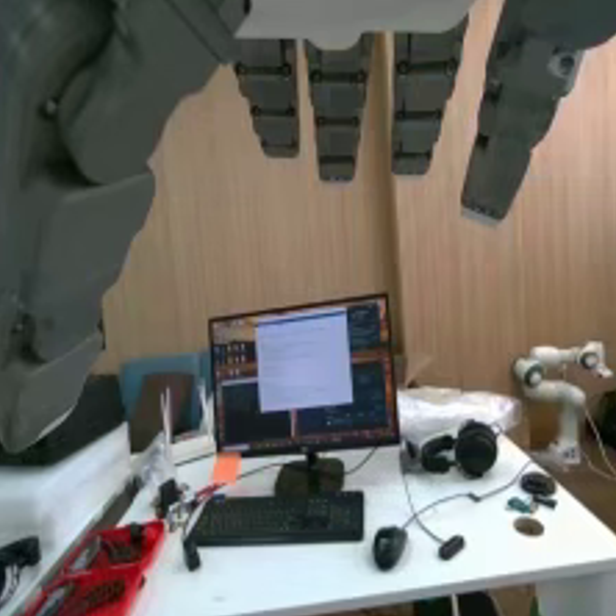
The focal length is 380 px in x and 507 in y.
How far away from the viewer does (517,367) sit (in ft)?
7.886

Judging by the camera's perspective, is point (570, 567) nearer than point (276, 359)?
Yes

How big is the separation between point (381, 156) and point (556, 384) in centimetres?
157.6

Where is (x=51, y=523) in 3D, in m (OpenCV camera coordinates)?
(-0.668, 0.422, 0.989)

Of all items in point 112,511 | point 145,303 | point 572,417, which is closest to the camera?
point 112,511

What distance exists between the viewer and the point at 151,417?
7.475ft

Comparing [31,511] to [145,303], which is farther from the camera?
[145,303]

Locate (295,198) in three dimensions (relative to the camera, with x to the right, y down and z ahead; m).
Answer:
(-0.086, -0.572, 2.638)

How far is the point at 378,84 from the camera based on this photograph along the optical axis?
8.538ft

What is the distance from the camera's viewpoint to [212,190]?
8.674 feet

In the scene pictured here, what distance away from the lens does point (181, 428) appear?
2282mm

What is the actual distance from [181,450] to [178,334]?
1.384 metres

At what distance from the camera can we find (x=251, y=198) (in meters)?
2.642

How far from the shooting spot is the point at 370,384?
1058 mm

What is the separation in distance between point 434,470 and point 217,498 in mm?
608

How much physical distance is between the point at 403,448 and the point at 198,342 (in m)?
1.851

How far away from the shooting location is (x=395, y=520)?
901 millimetres

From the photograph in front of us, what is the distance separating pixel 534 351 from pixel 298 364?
198.1 cm

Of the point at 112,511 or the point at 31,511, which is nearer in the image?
the point at 31,511

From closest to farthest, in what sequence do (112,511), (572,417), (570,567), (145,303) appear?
(570,567) → (112,511) → (572,417) → (145,303)

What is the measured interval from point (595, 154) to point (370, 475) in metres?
2.528

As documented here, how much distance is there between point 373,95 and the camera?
2605mm

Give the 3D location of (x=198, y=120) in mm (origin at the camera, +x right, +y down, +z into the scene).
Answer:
(-758, -976, 2625)
